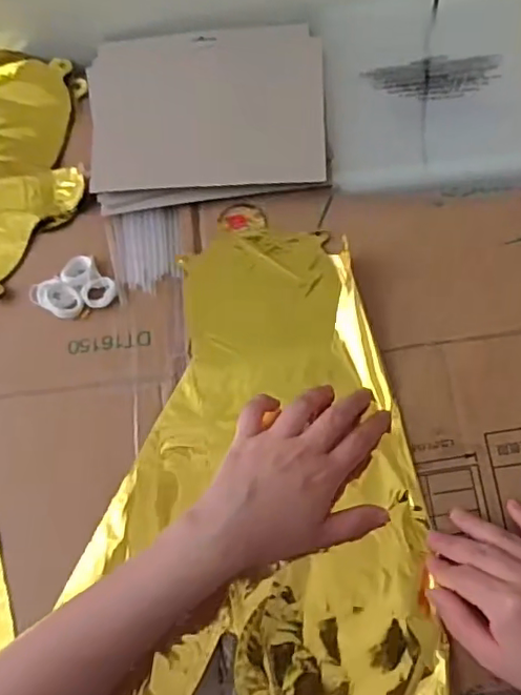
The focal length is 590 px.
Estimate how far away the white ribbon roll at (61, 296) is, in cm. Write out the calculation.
Edge pixels: (35, 285), (82, 313)
True size: about 4.3 cm
Size in pixels = sqrt((82 - 35)^2 + (313 - 285)^2) = 55 px
Depth = focal length * true size / size in pixels = 590 * 4.3 / 55 = 46.1 cm
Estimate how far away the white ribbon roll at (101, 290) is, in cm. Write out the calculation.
Edge pixels: (79, 293), (119, 293)
True size: about 3.1 cm
Size in pixels = 119 - 79 = 40 px
Depth = focal length * true size / size in pixels = 590 * 3.1 / 40 = 45.7 cm
